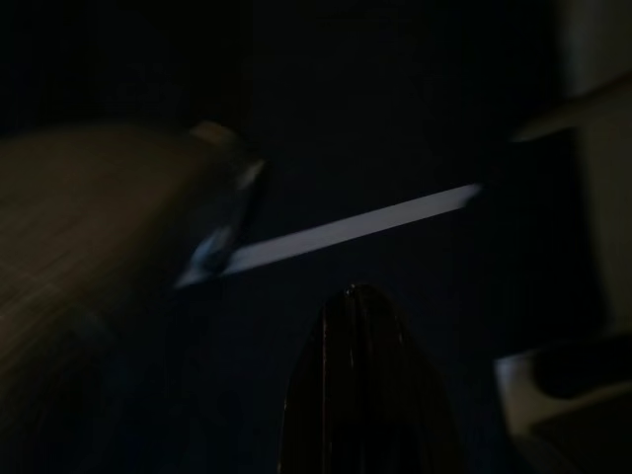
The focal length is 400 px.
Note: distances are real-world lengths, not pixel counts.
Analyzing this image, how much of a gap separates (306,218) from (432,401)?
1.660 ft

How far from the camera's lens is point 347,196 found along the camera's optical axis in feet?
1.896

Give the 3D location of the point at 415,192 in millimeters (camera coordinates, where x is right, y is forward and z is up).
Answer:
(145, 587, 59)

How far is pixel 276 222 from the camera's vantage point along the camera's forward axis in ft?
1.871

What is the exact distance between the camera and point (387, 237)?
1.925 ft

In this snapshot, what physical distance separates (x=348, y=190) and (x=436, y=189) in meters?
0.132

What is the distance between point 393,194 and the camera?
0.584 m

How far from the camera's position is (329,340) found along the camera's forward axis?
0.081 m

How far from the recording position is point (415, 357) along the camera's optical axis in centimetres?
7.9

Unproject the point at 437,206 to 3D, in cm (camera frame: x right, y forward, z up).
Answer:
(18.0, 59.1, 3.8)

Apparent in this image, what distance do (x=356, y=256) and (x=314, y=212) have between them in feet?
0.291

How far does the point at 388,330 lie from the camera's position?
8.4 cm

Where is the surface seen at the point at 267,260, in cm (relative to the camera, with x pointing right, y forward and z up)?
(-7.0, 57.2, -4.0)

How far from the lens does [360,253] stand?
58.5 cm

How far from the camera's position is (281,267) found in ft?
1.888
